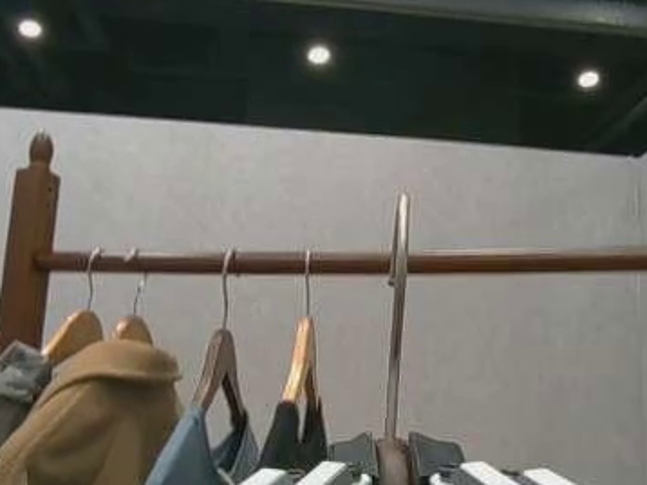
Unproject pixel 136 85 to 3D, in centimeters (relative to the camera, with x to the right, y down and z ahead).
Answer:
(-154.0, -128.6, 602.7)

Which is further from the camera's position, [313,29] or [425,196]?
[313,29]

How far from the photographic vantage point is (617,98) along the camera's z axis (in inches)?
221.45

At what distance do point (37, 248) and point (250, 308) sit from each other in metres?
1.440

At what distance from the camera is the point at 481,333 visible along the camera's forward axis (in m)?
2.348

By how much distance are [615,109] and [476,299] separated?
3918mm

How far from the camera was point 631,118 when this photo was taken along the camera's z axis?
17.536ft

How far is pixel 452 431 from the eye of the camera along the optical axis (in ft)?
7.371

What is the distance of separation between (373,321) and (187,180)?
0.785 meters

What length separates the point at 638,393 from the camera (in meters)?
2.289

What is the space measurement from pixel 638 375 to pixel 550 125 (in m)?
4.222

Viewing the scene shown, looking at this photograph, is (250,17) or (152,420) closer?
(152,420)

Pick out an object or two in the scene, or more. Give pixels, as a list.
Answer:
- hook (398,315)

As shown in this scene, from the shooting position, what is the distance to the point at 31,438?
1.822ft

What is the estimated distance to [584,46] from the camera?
16.053 ft

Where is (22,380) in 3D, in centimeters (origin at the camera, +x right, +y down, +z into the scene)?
(-27.9, 12.9, 66.2)

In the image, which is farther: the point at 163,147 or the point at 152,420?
the point at 163,147

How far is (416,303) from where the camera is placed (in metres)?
2.298
